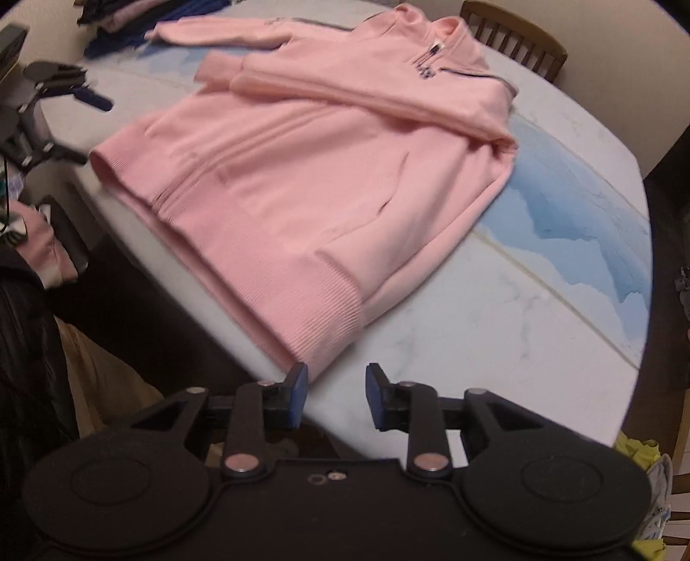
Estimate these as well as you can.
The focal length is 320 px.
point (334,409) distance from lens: 0.210 m
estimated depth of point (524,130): 0.377 m
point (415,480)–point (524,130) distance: 0.501 m
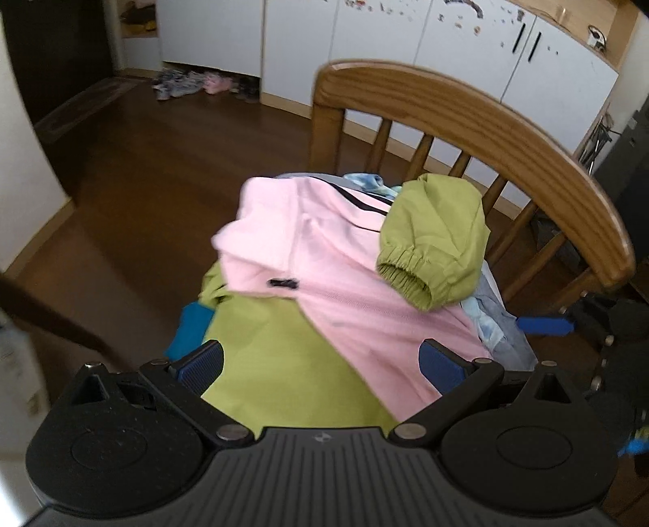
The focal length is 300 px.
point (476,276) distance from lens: 0.262 m
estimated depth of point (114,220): 1.094 m
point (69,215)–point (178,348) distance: 1.256 m
